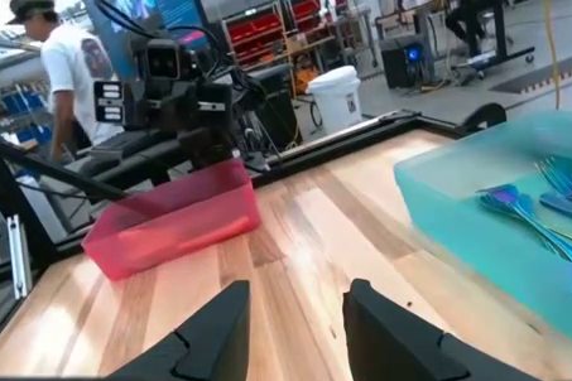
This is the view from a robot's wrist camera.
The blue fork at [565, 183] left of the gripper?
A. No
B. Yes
A. No
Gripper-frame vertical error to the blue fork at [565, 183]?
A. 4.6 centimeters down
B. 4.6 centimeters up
A. 4.6 centimeters down
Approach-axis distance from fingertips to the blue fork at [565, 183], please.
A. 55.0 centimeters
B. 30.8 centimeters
B. 30.8 centimeters
